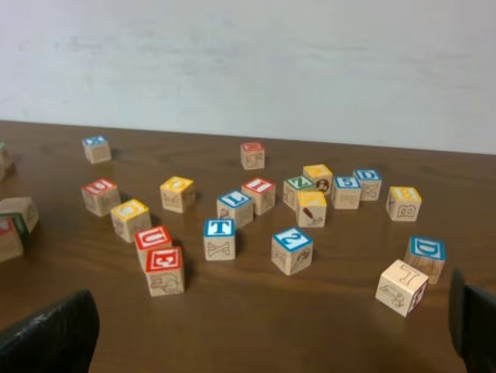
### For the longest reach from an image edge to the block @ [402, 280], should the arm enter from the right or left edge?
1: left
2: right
1: left

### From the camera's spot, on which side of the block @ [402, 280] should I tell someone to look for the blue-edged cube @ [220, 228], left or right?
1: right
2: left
2: left

